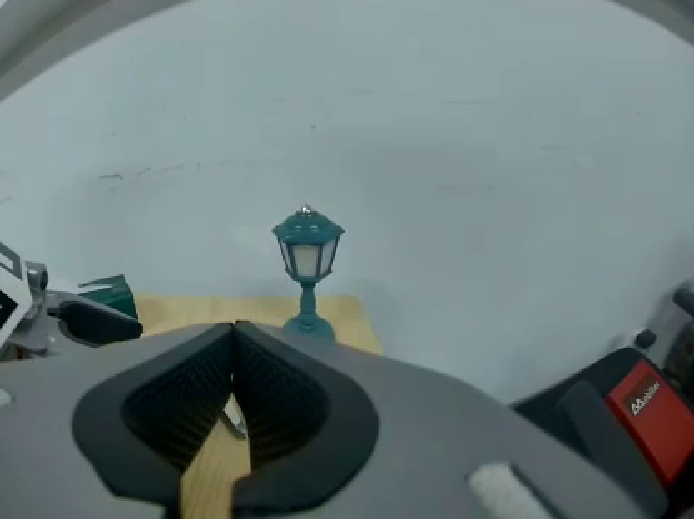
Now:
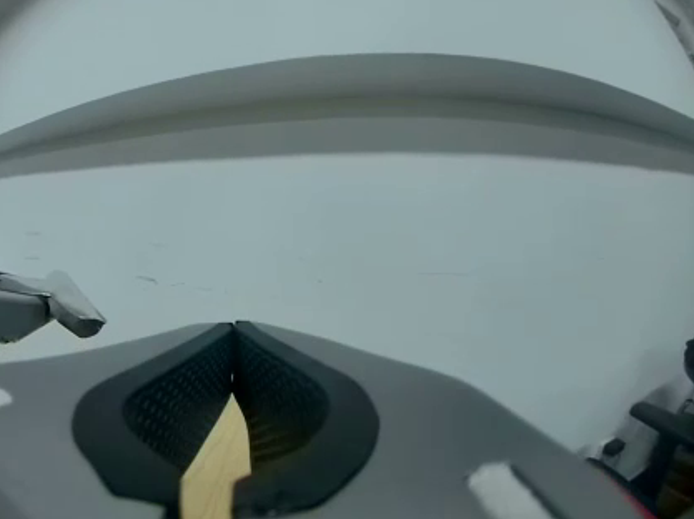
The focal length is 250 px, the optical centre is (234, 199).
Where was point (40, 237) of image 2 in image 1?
[8, 172]
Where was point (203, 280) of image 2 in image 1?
[173, 158]
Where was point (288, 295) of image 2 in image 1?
[278, 153]
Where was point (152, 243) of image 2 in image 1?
[109, 133]
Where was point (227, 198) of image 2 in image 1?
[183, 52]
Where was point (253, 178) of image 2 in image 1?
[211, 19]
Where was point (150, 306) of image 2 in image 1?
[123, 207]
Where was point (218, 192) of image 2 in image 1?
[172, 47]
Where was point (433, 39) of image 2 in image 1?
out of view
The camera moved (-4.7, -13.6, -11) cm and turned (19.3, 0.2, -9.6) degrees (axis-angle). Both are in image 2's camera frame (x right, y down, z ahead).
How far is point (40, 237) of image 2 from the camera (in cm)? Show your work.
Match in image 1: (8, 172)
Lens distortion: too large to triangulate
Estimated depth ≈ 84.9 cm
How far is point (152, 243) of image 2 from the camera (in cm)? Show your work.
Match in image 1: (109, 133)
Lens distortion: too large to triangulate
Estimated depth ≈ 67.1 cm
